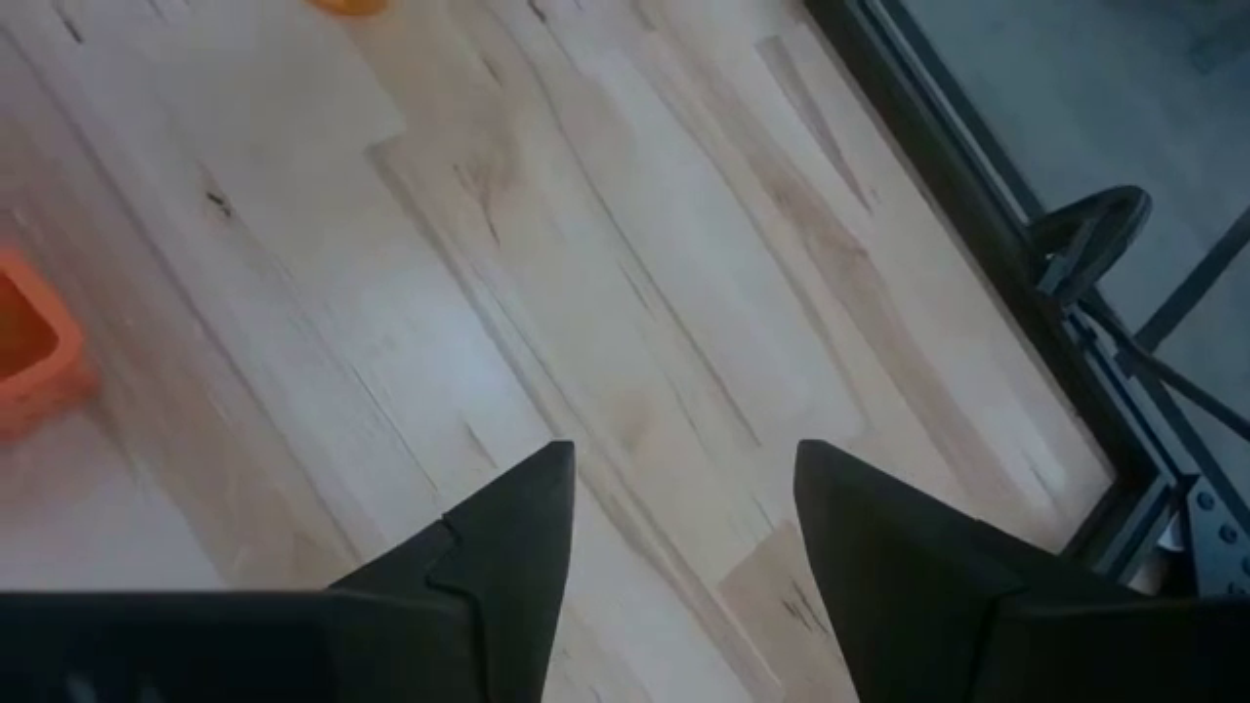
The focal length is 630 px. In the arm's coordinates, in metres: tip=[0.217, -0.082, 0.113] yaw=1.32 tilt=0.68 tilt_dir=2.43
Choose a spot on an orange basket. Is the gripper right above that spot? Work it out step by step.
Orange basket: at (45, 370)
Going straight down, the gripper lands at: (534, 485)
Gap right in the picture ≈ -0.125 m
Gap up in the picture ≈ 0.023 m
Picture right, in the arm's axes = (cos(yaw), sin(yaw)) = (cos(1.32), sin(1.32)) = (0.248, 0.969)
Picture up, in the arm's axes = (-sin(yaw), cos(yaw)) = (-0.969, 0.248)
Move = gap right · picture right + gap up · picture up = -0.125 · (0.248, 0.969) + 0.023 · (-0.969, 0.248) = (-0.053, -0.115) m
Goal = tip + move = (0.217, -0.082) + (-0.053, -0.115) = (0.164, -0.197) m
Length of the move = √((-0.053)² + (-0.115)²) = 0.127 m
Lined up (within 0.02 m)? 0.127 ≥ 0.02, so no
